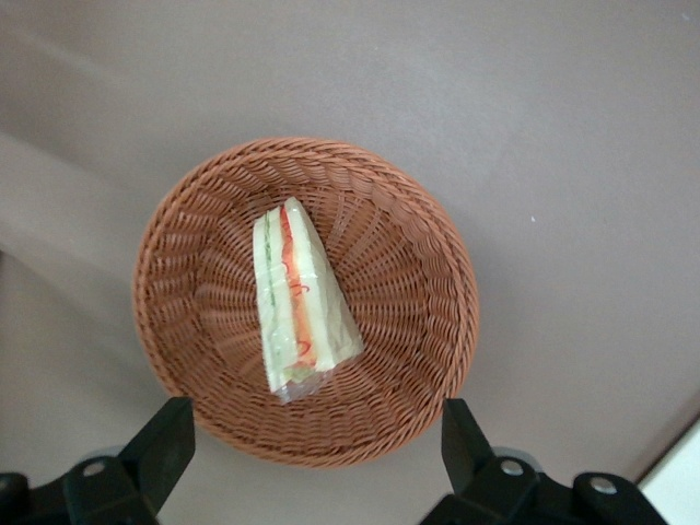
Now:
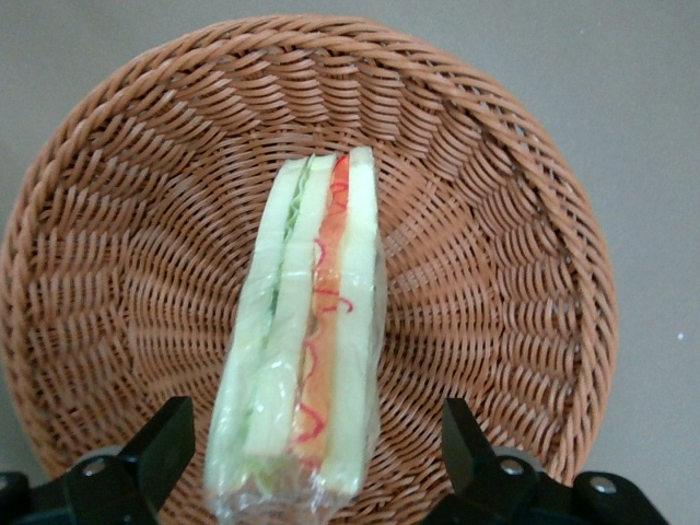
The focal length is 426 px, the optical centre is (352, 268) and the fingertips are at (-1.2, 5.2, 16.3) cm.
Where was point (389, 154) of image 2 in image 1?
[310, 190]
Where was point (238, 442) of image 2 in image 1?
[277, 365]
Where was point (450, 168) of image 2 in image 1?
[345, 185]
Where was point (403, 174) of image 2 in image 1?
[322, 198]
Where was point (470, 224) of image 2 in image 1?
[373, 209]
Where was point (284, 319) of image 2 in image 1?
[279, 307]
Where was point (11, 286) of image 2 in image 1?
[141, 315]
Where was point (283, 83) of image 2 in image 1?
[235, 182]
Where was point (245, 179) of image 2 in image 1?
[239, 237]
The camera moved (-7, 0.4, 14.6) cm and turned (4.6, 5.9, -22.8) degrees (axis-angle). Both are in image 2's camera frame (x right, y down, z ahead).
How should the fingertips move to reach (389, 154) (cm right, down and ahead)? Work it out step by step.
In image 1: (310, 190)
Lens distortion: small
Without the rotation = (310, 190) rotated by (-4.6, -5.9, 22.8) degrees = (294, 205)
Parallax in x = 294 - 389 = -95 px
Pixels from centre = 294 - 352 = -58 px
Depth = (focal length · move right - pixels from centre · move ahead) / parallax = (426 · (-7) - (-58) · 14.6) / (-95) = (-2982 - (-846.8)) / (-95) = -2135.2 / (-95) = 22.5 cm
Right of the camera = (x - centre x) · depth / focal length = (389 - 352) · 22.5 / 426 = 2.0 cm
Down from the camera = (y - centre y) · depth / focal length = (154 - 268) · 22.5 / 426 = -6.0 cm
Offset = (right, down, depth) - fingertips = (2.0, -6.0, 22.5) - (-1.2, 5.2, 16.3) = (3.2, -11.2, 6.2) cm
Between the fingers? no
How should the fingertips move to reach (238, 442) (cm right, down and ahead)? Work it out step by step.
In image 1: (277, 365)
Lens distortion: small
Without the rotation = (277, 365) rotated by (-4.6, -5.9, 22.8) degrees = (189, 356)
Parallax in y = 356 - 442 = -86 px
Pixels from centre = 356 - 268 = 88 px
Depth = (focal length · move down - pixels from centre · move ahead) / parallax = (426 · 0.4 - 88 · 14.6) / (-86) = (170.4 - 1284.8) / (-86) = -1114.4 / (-86) = 13.0 cm
Right of the camera = (x - centre x) · depth / focal length = (238 - 352) · 13.0 / 426 = -3.5 cm
Down from the camera = (y - centre y) · depth / focal length = (442 - 268) · 13.0 / 426 = 5.3 cm
Offset = (right, down, depth) - fingertips = (-3.5, 5.3, 13.0) - (-1.2, 5.2, 16.3) = (-2.3, 0.1, -3.3) cm
Between the fingers? maybe
